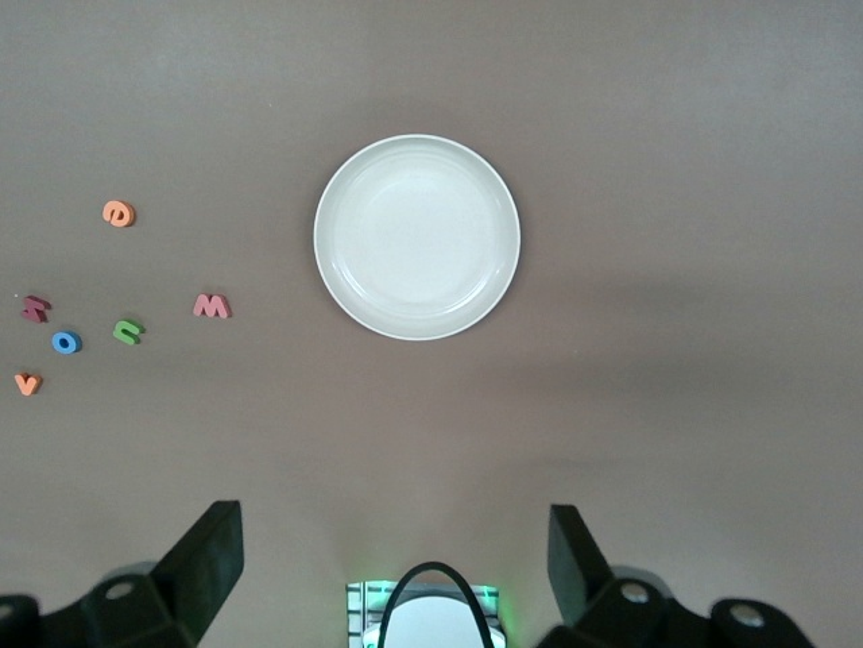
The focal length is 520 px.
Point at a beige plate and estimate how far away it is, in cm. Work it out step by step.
Pixel: (415, 236)
Edge pixels: (313, 238), (521, 238)
Apparent span = 521 - 313 = 208 px
Physical span: about 19.9 cm
Depth = focal length * physical span / apparent span = 520 * 19.9 / 208 = 49.8 cm
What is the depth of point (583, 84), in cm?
47.7
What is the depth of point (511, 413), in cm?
58.6
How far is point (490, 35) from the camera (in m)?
0.465
